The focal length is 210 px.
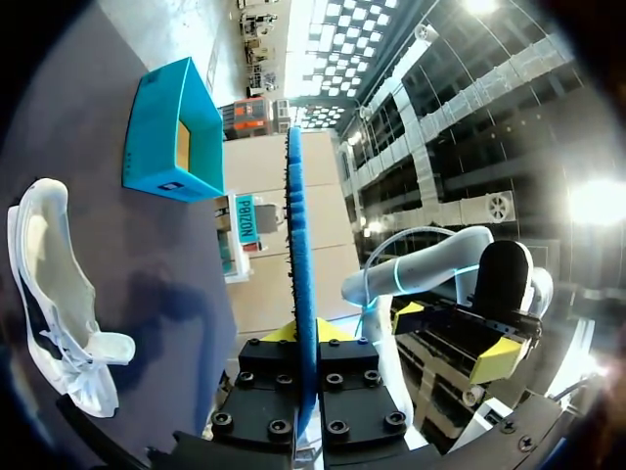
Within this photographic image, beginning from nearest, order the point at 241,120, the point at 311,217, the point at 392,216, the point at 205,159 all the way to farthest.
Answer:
the point at 205,159
the point at 311,217
the point at 241,120
the point at 392,216

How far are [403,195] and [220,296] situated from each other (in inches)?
221.60

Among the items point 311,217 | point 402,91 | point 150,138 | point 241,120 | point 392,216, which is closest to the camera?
point 150,138

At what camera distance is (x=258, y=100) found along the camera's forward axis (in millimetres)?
3451

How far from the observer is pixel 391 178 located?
5771 millimetres

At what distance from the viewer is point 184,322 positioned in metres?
0.47

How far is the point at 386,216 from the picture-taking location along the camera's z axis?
625.6 centimetres

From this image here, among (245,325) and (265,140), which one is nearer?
(245,325)

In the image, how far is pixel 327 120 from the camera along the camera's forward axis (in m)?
6.89

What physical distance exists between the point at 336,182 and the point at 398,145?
3.69 m

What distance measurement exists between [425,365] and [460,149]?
18.758ft

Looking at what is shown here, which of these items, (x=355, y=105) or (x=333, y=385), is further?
(x=355, y=105)

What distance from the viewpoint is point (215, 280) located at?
2.687ft

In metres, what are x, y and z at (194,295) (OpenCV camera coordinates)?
(-0.383, 0.180, 0.582)

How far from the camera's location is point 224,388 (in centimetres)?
194.1

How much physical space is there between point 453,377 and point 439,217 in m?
4.09

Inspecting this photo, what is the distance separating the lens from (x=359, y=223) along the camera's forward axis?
750.1 centimetres

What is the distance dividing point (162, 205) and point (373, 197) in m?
6.99

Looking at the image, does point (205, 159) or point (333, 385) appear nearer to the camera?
point (333, 385)

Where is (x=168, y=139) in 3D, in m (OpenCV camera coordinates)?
(-0.262, -0.185, 0.280)

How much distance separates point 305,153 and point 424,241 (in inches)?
157.57

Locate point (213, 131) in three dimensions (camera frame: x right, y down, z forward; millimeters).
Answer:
(-356, -394, 619)

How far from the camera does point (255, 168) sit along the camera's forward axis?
7.940ft
